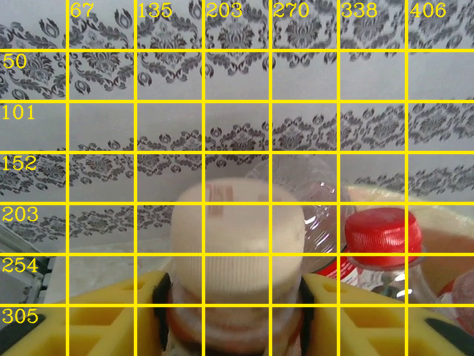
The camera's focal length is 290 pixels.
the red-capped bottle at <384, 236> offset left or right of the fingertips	Right: 0.06 m.
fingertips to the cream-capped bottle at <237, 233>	Right: 0.00 m / up: 0.03 m / back: 0.01 m.
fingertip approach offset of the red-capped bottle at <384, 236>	0.03 m.
